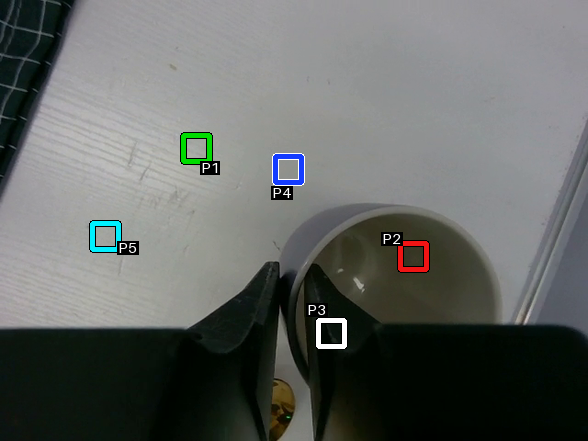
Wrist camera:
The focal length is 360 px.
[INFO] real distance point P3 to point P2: 4.7 inches.
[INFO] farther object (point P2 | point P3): Point P2.
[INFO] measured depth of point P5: 8.1 inches.
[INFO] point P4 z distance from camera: 8.8 inches.
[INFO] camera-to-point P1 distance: 8.4 inches.
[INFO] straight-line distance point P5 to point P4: 4.5 inches.
